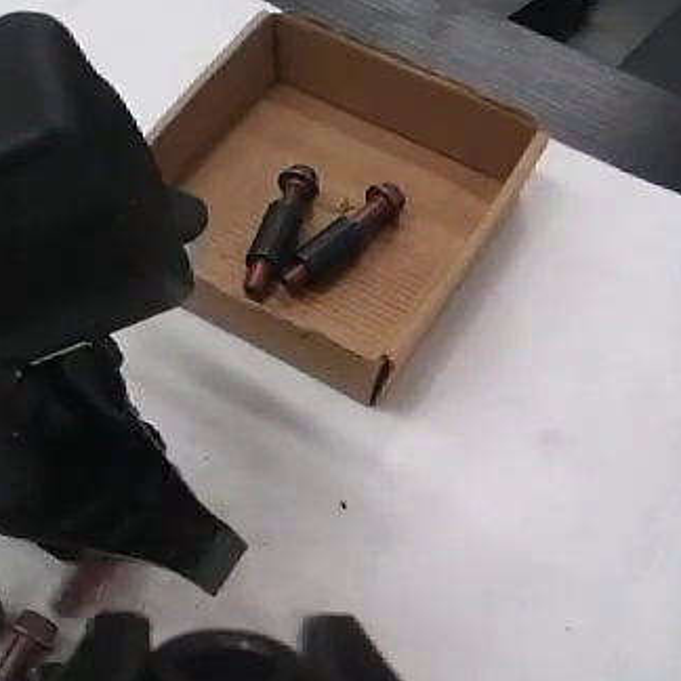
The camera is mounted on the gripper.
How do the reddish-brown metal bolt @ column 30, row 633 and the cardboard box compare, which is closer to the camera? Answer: reddish-brown metal bolt
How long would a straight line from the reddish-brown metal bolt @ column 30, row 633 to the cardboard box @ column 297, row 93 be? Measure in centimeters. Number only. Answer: 31.5
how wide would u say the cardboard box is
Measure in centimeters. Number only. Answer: 15.7
